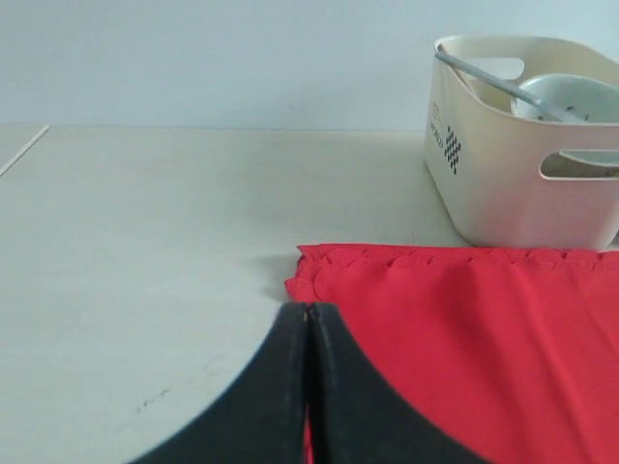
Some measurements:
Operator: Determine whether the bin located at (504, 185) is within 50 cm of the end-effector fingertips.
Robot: Yes
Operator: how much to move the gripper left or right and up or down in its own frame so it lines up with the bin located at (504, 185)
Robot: Right by 16.6 cm, down by 5.1 cm
